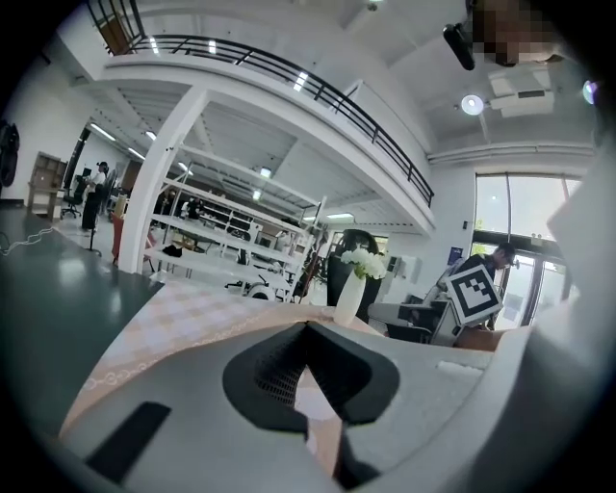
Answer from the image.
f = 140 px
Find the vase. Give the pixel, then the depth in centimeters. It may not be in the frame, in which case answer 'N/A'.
(351, 299), 45cm
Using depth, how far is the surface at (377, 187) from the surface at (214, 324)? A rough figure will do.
272cm
